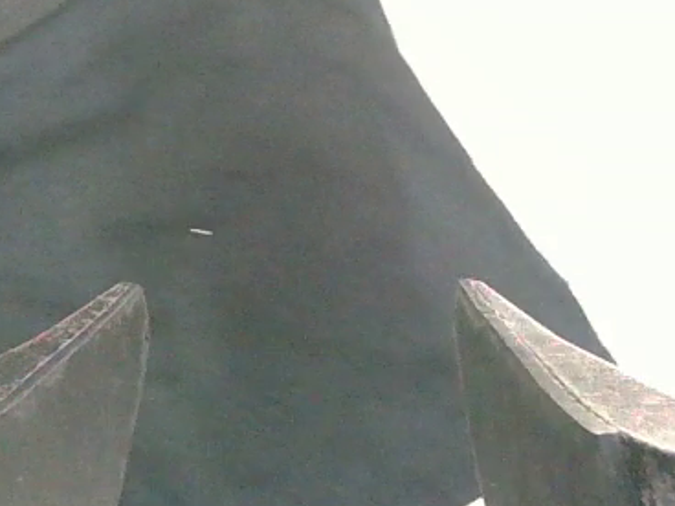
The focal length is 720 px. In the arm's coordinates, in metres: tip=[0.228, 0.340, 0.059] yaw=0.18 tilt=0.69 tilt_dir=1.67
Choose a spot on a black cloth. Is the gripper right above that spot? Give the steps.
Black cloth: pixel (219, 88)
Where the gripper would land: (292, 242)
Gap right in the image: about -0.018 m
Gap up in the image: about 0.042 m
Image right, in the arm's axes = (cos(yaw), sin(yaw)) = (cos(0.18), sin(0.18)) = (0.984, 0.179)
Image up, in the arm's axes = (-sin(yaw), cos(yaw)) = (-0.179, 0.984)
Move = gap right * image right + gap up * image up = -0.018 * (0.984, 0.179) + 0.042 * (-0.179, 0.984) = (-0.025, 0.038) m
Target = tip + move = (0.228, 0.340) + (-0.025, 0.038) = (0.203, 0.378) m
Distance to move = sqrt((-0.025)^2 + 0.038^2) = 0.045 m
Lined up (within 0.02 m)? 0.045 >= 0.02, so no
